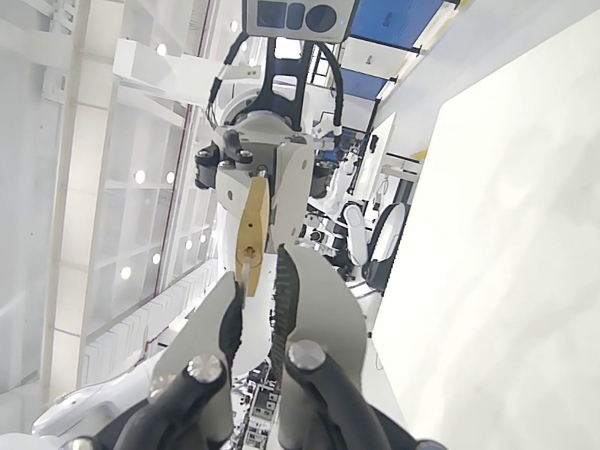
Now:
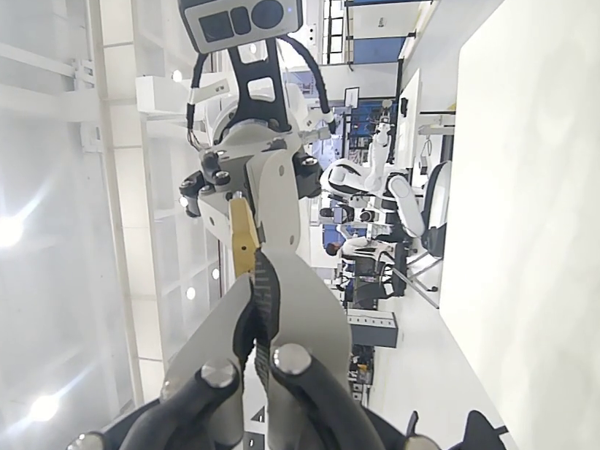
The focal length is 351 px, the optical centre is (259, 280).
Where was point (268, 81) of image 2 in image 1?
[293, 80]
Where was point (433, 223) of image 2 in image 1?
[375, 256]
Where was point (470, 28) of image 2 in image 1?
[443, 89]
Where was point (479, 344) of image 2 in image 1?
[404, 370]
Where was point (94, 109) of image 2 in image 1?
[65, 58]
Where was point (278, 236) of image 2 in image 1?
[285, 224]
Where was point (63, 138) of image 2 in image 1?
[24, 77]
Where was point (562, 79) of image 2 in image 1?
[527, 154]
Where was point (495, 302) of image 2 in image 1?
[426, 335]
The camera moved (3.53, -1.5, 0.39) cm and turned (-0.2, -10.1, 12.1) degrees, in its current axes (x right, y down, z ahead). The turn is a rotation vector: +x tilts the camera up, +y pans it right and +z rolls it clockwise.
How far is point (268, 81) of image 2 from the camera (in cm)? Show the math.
In image 1: (293, 80)
Lens distortion: small
With the camera's turn undone = (293, 80) rotated by (0.2, 10.1, -12.1) degrees = (312, 65)
Disparity in x = 312 - 268 = 44 px
Pixels from centre = 312 - 259 = 53 px
Depth = (focal length * move right - pixels from centre * move ahead) / disparity = (351 * 3.53 - 53 * 0.39) / 44 = (1239.03 - 20.67) / 44 = 1218.36 / 44 = 27.7 cm
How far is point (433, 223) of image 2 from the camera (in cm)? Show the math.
In image 1: (375, 256)
Lens distortion: small
With the camera's turn undone = (375, 256) rotated by (0.2, 10.1, -12.1) degrees = (440, 220)
Disparity in x = 440 - 433 = 7 px, too small to triangulate
Depth ~ 269.5 cm
